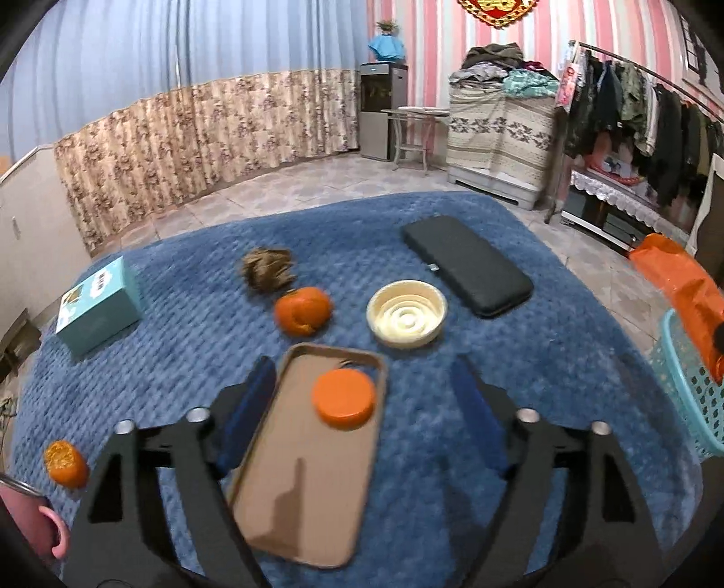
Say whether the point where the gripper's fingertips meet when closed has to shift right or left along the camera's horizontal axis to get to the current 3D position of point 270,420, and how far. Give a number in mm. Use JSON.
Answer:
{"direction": "left", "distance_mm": 59}

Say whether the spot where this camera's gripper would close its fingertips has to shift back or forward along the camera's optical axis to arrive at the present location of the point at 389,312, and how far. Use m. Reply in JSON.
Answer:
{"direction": "forward", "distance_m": 0.086}

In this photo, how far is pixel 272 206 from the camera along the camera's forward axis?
5.591ft

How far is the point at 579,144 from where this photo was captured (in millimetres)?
1129

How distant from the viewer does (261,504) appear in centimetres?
11.5

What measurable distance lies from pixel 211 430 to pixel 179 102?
2.322 metres

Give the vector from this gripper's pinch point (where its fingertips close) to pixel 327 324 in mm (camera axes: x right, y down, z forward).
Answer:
(-28, -4, 99)

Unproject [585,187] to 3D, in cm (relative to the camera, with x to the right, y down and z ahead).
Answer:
(148.0, -66.2, 132.5)

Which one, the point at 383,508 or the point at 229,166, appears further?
the point at 229,166

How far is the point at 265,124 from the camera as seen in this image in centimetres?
204.9

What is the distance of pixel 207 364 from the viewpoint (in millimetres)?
195

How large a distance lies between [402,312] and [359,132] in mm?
2903

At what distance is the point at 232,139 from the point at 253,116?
0.868ft

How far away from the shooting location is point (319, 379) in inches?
6.83

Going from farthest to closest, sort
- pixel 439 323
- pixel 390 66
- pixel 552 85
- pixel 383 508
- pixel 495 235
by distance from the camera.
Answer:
pixel 390 66, pixel 552 85, pixel 495 235, pixel 439 323, pixel 383 508

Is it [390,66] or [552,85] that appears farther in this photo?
[390,66]

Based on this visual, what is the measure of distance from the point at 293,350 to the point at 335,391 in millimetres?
52

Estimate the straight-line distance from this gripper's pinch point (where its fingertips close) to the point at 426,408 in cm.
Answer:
7.2

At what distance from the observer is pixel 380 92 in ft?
7.235

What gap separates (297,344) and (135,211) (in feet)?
7.398

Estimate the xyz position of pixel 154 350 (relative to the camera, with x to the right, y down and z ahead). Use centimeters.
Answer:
(-19.1, 5.8, 20.1)

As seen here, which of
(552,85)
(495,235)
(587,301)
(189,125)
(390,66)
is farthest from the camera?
(390,66)

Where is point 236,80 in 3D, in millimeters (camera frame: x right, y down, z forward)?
(-1010, -1668, 1623)

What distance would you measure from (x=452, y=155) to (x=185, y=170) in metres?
2.071

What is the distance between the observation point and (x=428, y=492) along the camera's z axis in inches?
4.90

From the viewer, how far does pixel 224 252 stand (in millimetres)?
304
